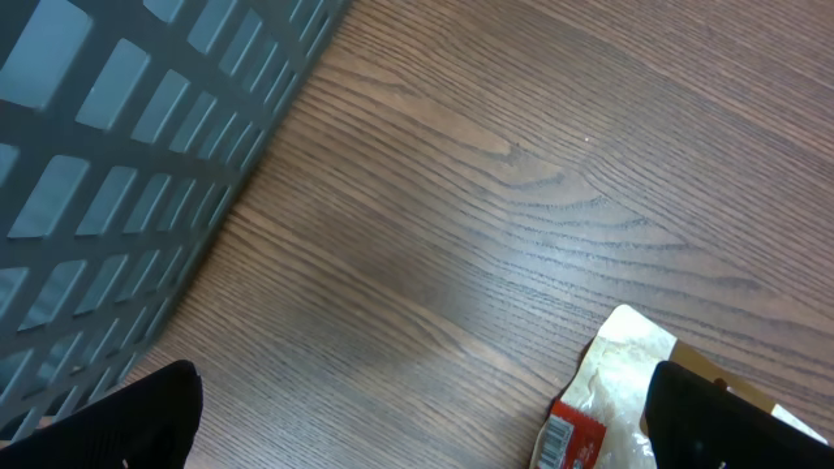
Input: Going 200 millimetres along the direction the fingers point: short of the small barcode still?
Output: no
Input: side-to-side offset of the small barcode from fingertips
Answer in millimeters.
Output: 90 millimetres right
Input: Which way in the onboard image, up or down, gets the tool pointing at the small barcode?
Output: down
